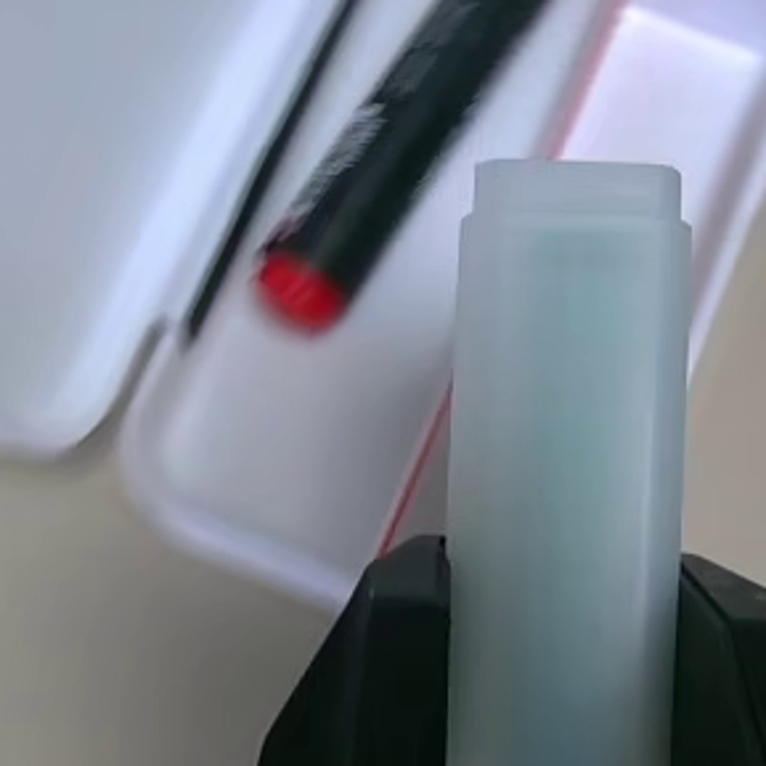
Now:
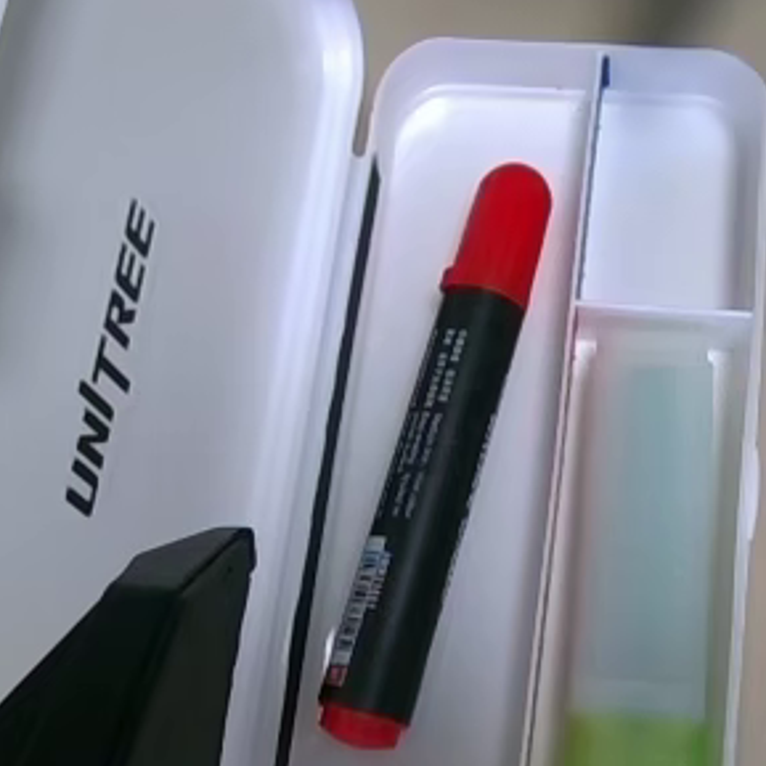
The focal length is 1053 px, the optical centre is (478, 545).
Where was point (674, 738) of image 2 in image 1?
hidden
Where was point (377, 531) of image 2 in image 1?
[376, 98]
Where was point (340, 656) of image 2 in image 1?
[299, 208]
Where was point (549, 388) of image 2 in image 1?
[591, 28]
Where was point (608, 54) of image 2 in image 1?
out of view
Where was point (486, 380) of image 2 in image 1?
out of view
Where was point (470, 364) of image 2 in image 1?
out of view
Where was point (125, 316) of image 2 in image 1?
out of view
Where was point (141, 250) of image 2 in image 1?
out of view
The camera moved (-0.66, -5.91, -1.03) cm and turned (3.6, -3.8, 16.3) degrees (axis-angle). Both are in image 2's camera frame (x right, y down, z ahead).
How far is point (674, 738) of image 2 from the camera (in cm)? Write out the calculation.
Match in image 1: hidden, so can't triangulate
Depth: about 19.4 cm
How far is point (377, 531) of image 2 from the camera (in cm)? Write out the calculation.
Match in image 1: (376, 98)
Lens distortion: small
Without the rotation = (376, 98) rotated by (-3.6, 3.8, -16.3) degrees = (339, 211)
Shift in y = 211 - 531 = -320 px
Pixels from centre = 211 - 545 = -334 px
Depth = (focal length * move down - pixels from centre * move ahead) / shift = (1053 * (-5.91) - (-334) * (-1.03)) / (-320) = (-6223.23 - 344.02) / (-320) = -6567.25 / (-320) = 20.5 cm
